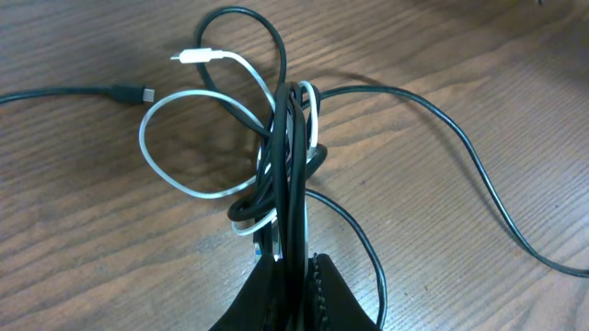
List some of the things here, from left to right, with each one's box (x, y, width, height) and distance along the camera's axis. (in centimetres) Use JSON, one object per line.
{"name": "black cable", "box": [0, 85, 154, 20], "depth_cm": 19.8}
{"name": "white cable", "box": [171, 48, 104, 63], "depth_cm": 21.1}
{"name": "black cable", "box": [284, 95, 24, 225], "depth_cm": 7.9}
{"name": "black cable", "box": [306, 188, 81, 141], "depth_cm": 22.1}

